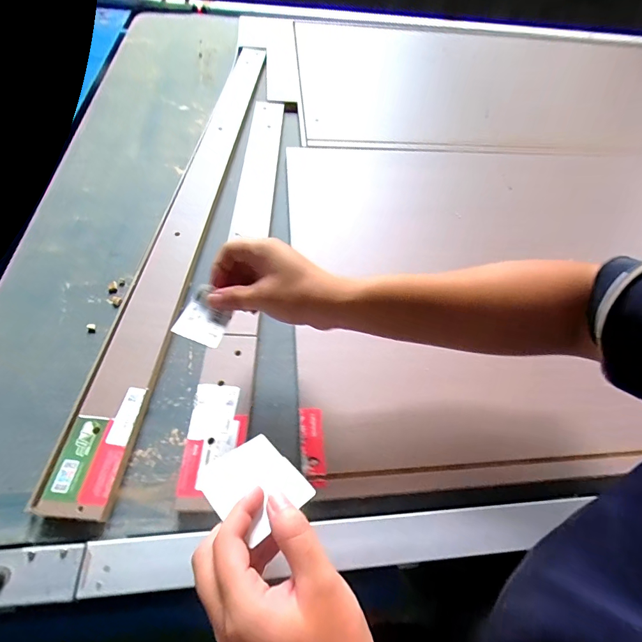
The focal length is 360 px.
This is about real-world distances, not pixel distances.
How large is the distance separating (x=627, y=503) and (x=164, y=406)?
0.411 metres

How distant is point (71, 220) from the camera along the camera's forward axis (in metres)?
0.548

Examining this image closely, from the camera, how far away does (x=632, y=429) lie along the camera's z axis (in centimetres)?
40.4

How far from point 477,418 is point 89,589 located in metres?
0.404

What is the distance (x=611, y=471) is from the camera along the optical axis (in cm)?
39.0

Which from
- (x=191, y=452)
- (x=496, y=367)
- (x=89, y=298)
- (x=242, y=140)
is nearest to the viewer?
(x=191, y=452)

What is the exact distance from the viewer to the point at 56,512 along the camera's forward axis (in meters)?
0.330

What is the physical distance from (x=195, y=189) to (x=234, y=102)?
0.888ft

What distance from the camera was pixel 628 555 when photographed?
20.9 centimetres

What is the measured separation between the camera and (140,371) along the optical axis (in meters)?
0.412

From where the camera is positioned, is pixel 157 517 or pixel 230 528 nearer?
pixel 230 528

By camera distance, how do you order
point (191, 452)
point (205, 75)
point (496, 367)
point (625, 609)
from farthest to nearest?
point (205, 75) > point (496, 367) > point (191, 452) > point (625, 609)

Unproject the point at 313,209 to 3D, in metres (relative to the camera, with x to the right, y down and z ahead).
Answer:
(-0.013, -0.193, 0.624)

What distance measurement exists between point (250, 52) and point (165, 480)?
3.035 feet

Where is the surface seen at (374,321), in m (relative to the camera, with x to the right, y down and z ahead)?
(0.049, 0.000, 0.335)

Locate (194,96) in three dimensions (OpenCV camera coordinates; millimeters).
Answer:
(-261, -467, 751)

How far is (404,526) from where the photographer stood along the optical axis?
1.153ft

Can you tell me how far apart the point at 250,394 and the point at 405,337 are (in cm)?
18.7

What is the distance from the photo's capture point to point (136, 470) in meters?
0.372

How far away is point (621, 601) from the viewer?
0.193m

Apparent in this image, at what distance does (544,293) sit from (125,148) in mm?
690

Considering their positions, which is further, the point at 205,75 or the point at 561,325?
the point at 205,75

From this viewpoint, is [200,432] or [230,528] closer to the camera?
[230,528]
